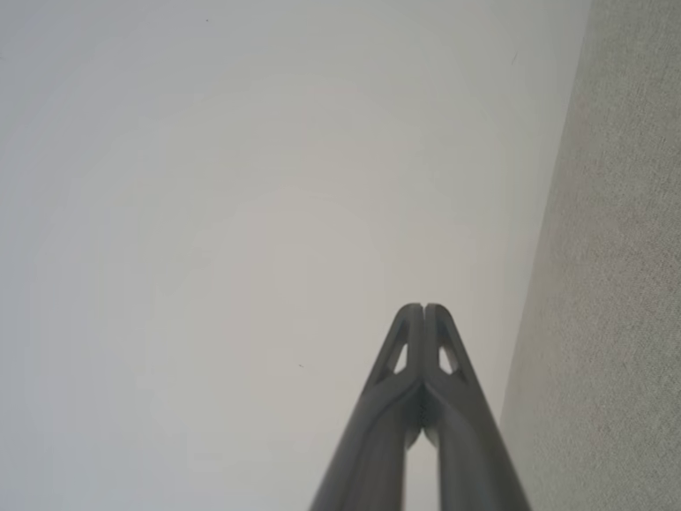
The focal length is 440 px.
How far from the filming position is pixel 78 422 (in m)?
0.751

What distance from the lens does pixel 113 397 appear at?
72.5 centimetres

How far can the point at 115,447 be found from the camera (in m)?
0.773

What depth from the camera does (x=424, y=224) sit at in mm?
545

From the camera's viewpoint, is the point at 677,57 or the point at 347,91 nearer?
the point at 677,57

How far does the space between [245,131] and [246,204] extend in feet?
0.293

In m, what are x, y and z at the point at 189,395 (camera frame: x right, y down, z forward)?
(-0.226, 0.214, 0.719)

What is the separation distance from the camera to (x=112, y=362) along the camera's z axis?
0.695m

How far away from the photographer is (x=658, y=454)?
0.191 meters

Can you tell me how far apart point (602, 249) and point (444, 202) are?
293mm

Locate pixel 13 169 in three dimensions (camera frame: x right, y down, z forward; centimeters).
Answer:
(-38.4, -10.2, 57.7)

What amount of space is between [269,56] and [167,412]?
1.828ft

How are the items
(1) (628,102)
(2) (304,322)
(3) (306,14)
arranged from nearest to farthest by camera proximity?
1. (1) (628,102)
2. (3) (306,14)
3. (2) (304,322)

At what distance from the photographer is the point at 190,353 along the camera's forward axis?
680 mm

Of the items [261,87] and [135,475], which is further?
[135,475]

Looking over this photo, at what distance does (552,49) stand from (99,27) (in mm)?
495

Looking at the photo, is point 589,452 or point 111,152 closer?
point 589,452

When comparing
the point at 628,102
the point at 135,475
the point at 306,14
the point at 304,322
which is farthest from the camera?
the point at 135,475

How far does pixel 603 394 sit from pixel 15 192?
66.7 centimetres

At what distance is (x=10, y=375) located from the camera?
71.5 cm

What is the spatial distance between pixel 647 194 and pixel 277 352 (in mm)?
556

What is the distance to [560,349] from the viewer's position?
31.6 cm

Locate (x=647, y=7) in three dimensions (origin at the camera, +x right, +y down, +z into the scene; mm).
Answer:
(159, -130, 197)
